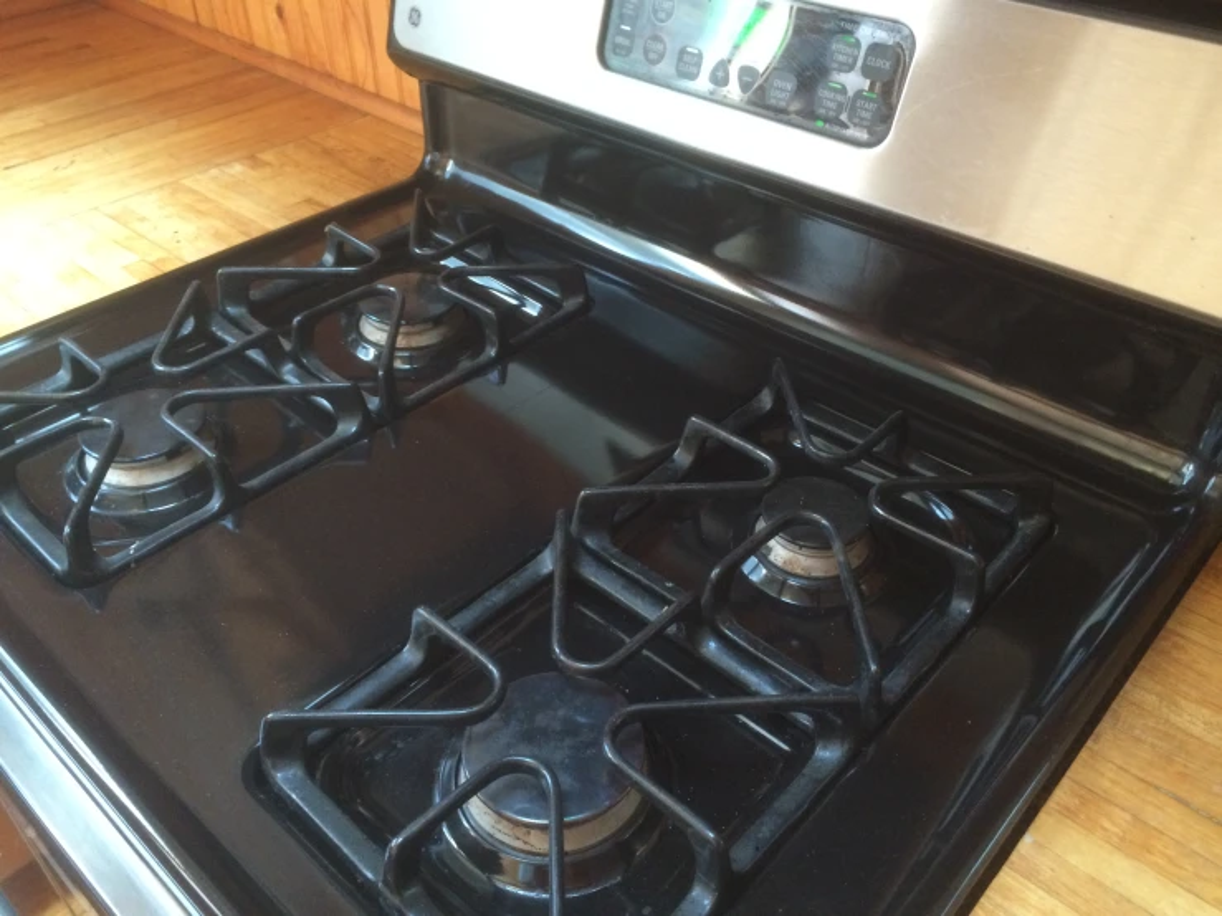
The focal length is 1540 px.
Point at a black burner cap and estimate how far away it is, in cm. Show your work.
Position in the image: (554, 743)
Edge pixels: (463, 759), (644, 736)
Apparent size = sqrt((644 - 463)^2 + (759 - 736)^2) = 182 px
Actual size ≈ 9.2 cm
Distance from the camera = focal length * actual size / apparent size = 1540 * 9.2 / 182 = 77.8 cm
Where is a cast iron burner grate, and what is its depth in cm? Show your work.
Position in the image: (644, 640)
Edge pixels: (306, 839), (1047, 481)
Apparent size = sqrt((1047 - 306)^2 + (839 - 481)^2) = 823 px
Actual size ≈ 44.1 cm
Distance from the camera = focal length * actual size / apparent size = 1540 * 44.1 / 823 = 82.5 cm
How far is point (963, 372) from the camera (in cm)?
98.9
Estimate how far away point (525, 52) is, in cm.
111.4
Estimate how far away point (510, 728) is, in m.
0.779
